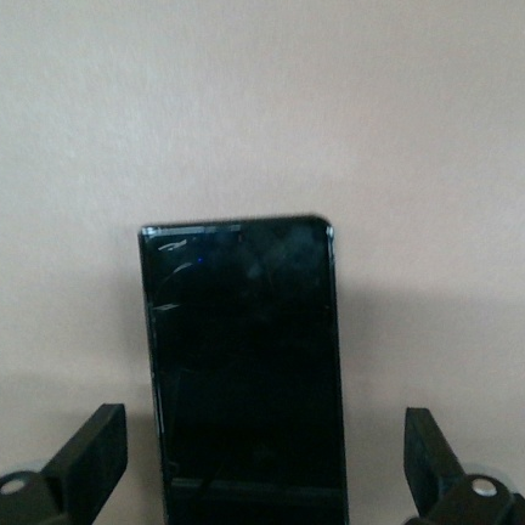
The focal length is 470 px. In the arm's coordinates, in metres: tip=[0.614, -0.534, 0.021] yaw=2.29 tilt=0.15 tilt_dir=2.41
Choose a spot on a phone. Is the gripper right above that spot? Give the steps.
Phone: at (240, 293)
Going straight down, the gripper lands at: (264, 401)
Offset right in the picture ~ -0.008 m
Offset up in the picture ~ 0.041 m
Picture right, in the arm's axes = (cos(yaw), sin(yaw)) = (cos(2.29), sin(2.29)) = (-0.659, 0.752)
Picture up, in the arm's axes = (-sin(yaw), cos(yaw)) = (-0.752, -0.659)
Move = offset right * picture right + offset up * picture up = -0.008 * (-0.659, 0.752) + 0.041 * (-0.752, -0.659) = (-0.026, -0.033) m
New position = tip + move = (0.614, -0.534) + (-0.026, -0.033) = (0.588, -0.567) m
Length of the move = sqrt((-0.026)**2 + (-0.033)**2) = 0.042 m
Lined up (within 0.02 m)? 0.042 >= 0.02, so no
